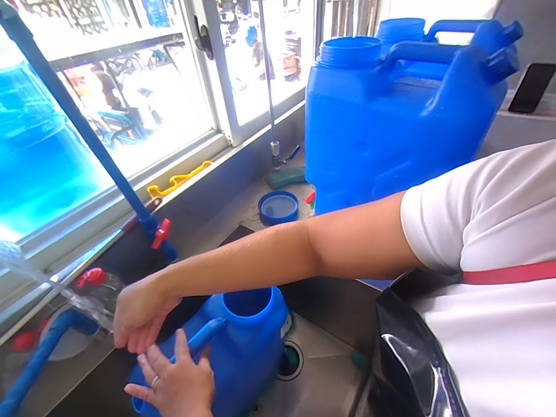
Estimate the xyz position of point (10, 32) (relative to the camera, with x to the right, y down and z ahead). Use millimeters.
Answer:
(-310, -204, 282)

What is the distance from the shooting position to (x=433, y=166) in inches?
16.25

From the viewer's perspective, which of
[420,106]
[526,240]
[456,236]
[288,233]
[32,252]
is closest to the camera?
[526,240]

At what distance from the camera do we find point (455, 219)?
0.204m

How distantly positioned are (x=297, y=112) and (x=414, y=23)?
428mm

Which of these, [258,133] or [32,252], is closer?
[32,252]

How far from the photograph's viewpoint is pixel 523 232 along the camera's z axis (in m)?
0.163

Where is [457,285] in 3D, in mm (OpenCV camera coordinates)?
(156, 67, 211)

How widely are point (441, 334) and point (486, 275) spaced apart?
0.188 ft

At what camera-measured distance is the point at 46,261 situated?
1.629 feet

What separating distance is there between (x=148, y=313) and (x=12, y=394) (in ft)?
0.781

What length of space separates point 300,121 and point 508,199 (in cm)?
84.9

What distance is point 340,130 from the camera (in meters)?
0.474

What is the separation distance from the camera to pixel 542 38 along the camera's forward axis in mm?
703

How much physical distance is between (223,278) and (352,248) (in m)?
0.175

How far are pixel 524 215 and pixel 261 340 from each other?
498 mm

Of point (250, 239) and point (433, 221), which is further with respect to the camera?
point (250, 239)

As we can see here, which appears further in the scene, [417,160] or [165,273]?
[417,160]

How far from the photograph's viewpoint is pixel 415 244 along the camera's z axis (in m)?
0.233

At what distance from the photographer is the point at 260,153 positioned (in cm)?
81.5

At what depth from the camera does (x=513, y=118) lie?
0.777 m

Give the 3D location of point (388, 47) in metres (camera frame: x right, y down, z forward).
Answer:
(0.278, -0.407, 0.615)

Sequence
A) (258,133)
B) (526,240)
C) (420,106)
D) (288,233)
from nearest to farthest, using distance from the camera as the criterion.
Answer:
1. (526,240)
2. (288,233)
3. (420,106)
4. (258,133)
